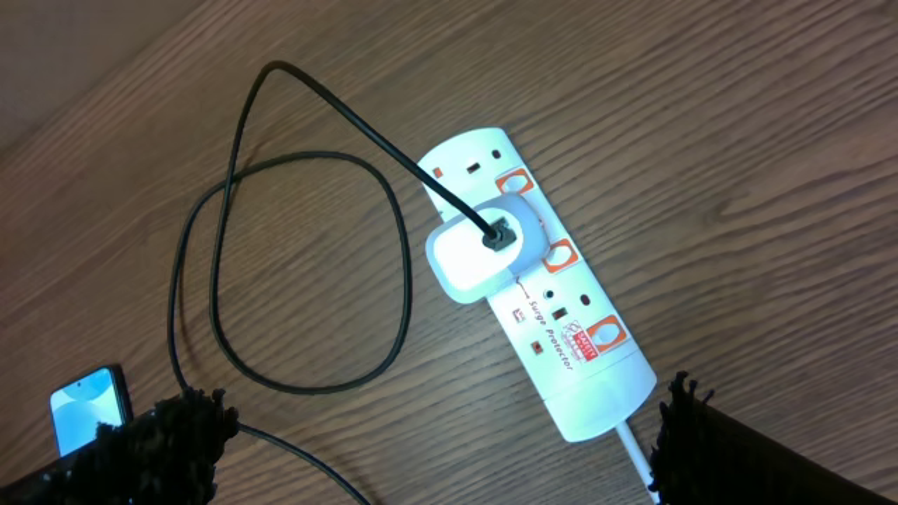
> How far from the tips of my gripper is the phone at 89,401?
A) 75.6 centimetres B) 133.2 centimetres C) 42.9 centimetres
C) 42.9 centimetres
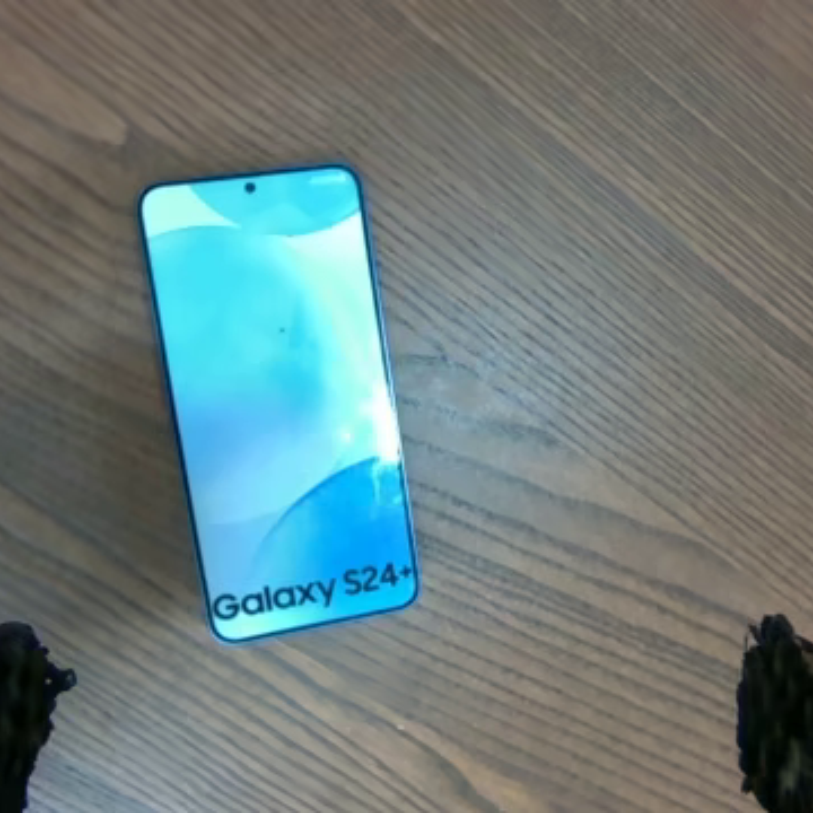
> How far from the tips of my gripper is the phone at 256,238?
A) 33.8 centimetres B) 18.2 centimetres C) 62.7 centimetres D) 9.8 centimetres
B) 18.2 centimetres
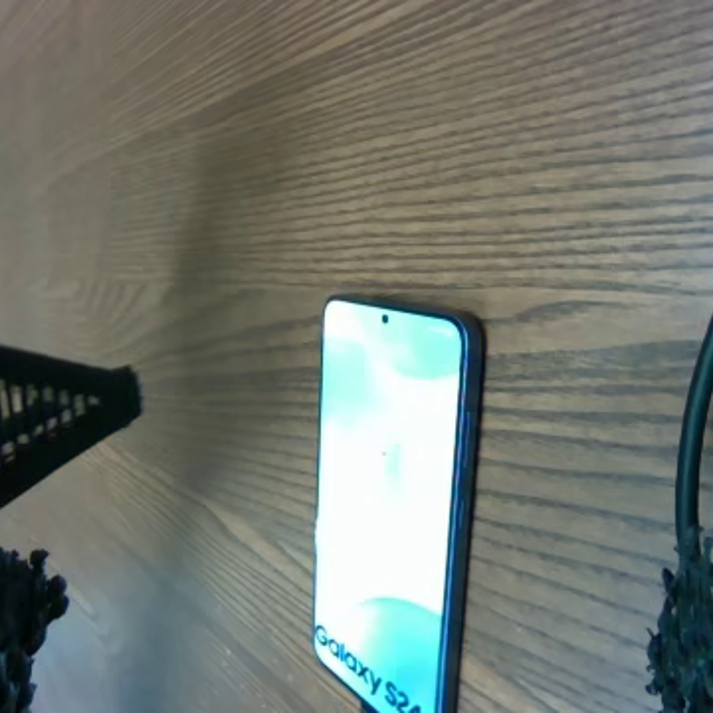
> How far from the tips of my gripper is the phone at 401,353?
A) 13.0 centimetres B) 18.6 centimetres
A) 13.0 centimetres
